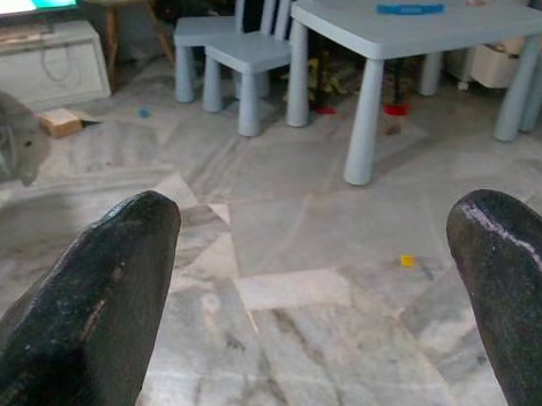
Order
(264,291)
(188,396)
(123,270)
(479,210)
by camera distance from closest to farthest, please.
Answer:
(123,270), (479,210), (188,396), (264,291)

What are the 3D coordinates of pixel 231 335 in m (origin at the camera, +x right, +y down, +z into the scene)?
(-0.087, 0.287, 1.039)

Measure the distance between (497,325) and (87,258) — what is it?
0.069 meters

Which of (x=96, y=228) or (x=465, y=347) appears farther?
(x=465, y=347)

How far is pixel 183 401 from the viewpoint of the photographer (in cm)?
92.1

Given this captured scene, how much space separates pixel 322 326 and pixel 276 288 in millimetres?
150

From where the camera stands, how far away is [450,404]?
0.923 meters

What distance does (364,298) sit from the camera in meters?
1.127

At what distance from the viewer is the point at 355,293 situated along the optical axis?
113.7 centimetres

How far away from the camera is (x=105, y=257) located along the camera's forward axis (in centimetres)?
7.1

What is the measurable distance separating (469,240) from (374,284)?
1.105 m

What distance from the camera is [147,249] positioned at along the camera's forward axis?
8.1 cm

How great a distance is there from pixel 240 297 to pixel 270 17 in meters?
1.154

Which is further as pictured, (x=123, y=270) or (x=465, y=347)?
(x=465, y=347)

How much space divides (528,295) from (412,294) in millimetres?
1122

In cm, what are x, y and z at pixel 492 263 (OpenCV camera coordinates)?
(4.0, 1.1, 8.4)

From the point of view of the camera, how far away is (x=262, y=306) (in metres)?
1.104

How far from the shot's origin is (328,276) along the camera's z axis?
118.0cm

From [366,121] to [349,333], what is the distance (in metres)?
0.623

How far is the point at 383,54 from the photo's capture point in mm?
1261

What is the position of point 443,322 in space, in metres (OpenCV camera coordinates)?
(0.389, 0.269, 1.073)

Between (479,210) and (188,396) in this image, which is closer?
(479,210)

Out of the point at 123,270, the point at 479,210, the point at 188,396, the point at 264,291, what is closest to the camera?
the point at 123,270
